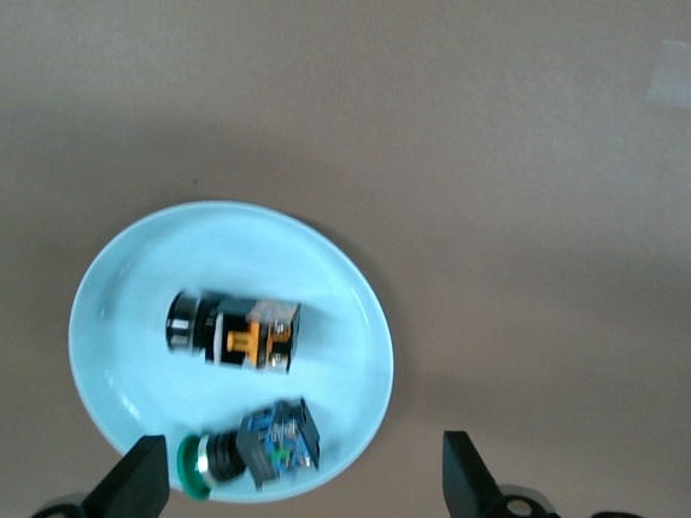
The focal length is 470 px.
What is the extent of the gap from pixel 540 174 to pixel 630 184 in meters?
0.047

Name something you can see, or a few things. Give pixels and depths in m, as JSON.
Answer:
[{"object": "light blue plate", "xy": [116, 274], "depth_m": 0.263}]

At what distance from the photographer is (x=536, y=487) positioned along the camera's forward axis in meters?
0.296

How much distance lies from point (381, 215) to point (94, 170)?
0.162 meters

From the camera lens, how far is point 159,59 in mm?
241

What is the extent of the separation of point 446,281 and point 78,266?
0.706ft

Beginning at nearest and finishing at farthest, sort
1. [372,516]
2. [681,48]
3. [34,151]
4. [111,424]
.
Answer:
1. [681,48]
2. [34,151]
3. [111,424]
4. [372,516]

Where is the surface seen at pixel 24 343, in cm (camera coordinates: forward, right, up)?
(28.7, -20.1, -5.3)

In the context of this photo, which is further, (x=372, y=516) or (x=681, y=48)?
(x=372, y=516)

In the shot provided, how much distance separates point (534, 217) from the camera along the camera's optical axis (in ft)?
0.834

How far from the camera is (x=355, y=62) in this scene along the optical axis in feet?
0.781

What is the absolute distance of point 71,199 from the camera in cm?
26.2

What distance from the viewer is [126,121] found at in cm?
25.0

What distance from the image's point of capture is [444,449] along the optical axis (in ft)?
0.473

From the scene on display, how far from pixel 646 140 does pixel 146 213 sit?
27.1cm

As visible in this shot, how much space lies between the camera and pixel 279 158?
25.2 centimetres

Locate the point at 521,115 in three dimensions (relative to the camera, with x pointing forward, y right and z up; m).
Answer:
(0.241, 0.090, 0.074)
